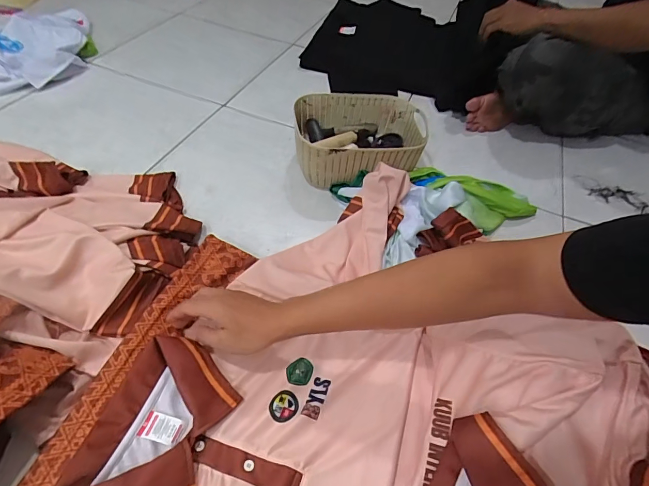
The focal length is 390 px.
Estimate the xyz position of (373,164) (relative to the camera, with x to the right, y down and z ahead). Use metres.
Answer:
(0.092, -0.147, 0.723)

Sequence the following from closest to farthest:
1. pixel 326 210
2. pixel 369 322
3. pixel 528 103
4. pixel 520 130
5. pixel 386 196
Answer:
pixel 369 322
pixel 386 196
pixel 326 210
pixel 528 103
pixel 520 130

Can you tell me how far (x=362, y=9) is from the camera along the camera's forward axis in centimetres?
135.2

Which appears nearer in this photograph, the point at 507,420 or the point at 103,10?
the point at 507,420

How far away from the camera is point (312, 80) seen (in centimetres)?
108.9

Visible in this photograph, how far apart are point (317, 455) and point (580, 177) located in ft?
2.776

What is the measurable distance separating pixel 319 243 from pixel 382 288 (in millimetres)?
244

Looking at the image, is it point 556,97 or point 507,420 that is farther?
point 556,97

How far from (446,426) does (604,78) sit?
876 mm

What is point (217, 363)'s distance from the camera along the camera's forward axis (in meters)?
0.517

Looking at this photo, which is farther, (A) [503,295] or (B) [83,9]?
(B) [83,9]

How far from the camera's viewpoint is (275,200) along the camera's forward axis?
0.752 metres

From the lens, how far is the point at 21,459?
0.432 metres

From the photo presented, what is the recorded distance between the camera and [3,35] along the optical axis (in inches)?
38.20

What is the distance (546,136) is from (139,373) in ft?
3.343

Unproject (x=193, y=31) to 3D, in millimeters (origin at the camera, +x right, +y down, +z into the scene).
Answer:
(-395, -640, 1167)

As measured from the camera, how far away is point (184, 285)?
56.3 cm

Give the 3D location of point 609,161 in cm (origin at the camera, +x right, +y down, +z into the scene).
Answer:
(71.5, -20.5, 96.9)

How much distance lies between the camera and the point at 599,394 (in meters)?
0.413

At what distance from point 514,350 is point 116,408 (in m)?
0.465

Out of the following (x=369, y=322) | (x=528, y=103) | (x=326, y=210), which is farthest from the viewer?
(x=528, y=103)

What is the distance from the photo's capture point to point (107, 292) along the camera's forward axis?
51.5 centimetres

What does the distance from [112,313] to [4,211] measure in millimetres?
219
